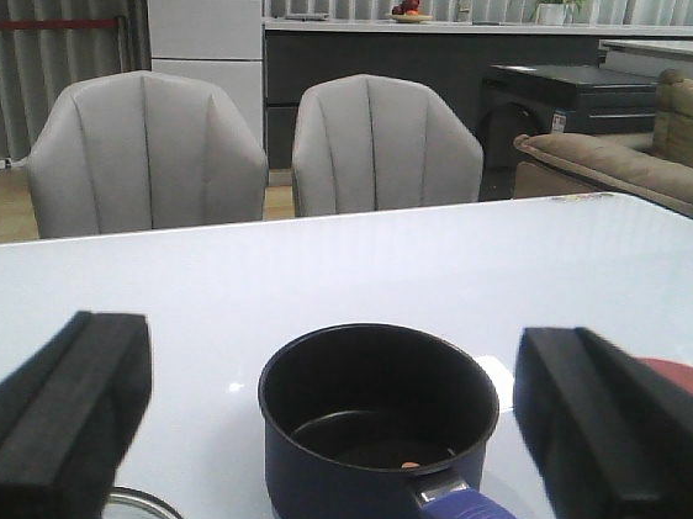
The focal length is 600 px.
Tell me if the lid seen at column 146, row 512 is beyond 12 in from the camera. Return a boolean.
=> True
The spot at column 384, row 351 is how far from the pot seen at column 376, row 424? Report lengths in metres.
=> Somewhere around 0.069 m.
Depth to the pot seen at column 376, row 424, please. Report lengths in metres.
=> About 0.528 m from the camera.
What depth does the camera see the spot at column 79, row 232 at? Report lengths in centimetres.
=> The camera is 124.1 cm from the spot at column 79, row 232.
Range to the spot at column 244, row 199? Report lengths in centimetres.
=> Maybe 132.6 cm.
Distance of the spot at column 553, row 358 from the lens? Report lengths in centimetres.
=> 9.8 cm or so.
